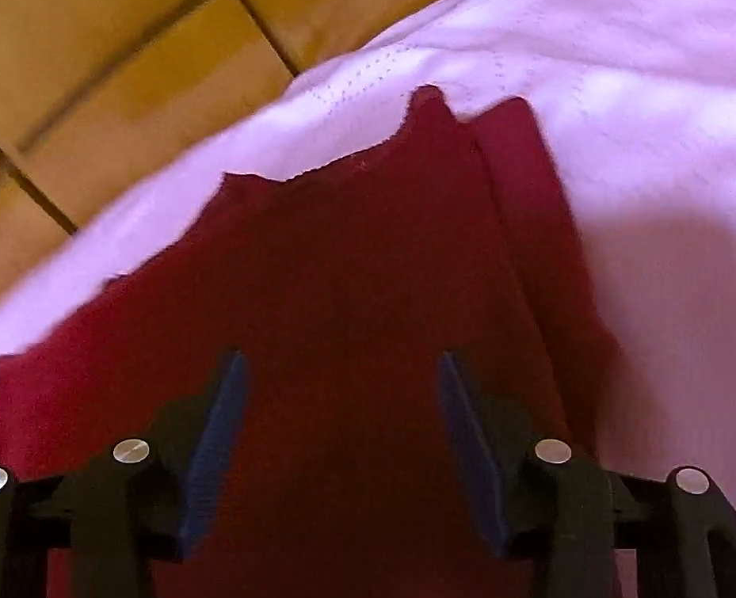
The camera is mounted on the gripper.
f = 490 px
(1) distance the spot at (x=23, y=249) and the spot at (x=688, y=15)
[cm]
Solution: 84.7 cm
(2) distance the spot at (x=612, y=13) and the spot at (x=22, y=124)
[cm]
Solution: 65.0 cm
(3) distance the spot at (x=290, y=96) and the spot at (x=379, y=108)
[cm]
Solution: 13.4 cm
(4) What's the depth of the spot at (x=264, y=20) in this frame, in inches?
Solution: 18.0 in
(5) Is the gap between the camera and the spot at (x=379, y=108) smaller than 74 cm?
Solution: Yep
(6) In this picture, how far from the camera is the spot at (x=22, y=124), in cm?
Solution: 47.8 cm
